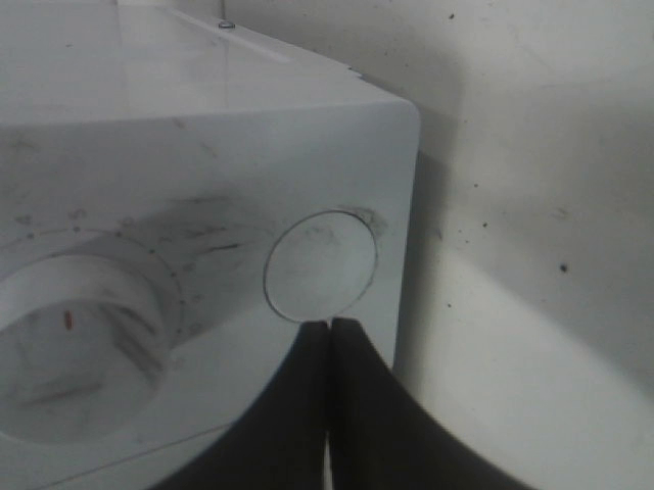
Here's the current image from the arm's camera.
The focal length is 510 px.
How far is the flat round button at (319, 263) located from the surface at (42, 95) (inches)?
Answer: 3.1
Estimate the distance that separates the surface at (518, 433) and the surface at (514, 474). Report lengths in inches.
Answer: 0.5
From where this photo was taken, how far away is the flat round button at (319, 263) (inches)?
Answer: 5.5
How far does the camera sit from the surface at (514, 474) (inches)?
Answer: 5.9
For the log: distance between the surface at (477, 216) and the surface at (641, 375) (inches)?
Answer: 2.2
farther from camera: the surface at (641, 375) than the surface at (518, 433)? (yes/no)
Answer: no
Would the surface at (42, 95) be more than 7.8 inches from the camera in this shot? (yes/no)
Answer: no
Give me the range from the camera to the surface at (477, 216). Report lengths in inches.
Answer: 5.8
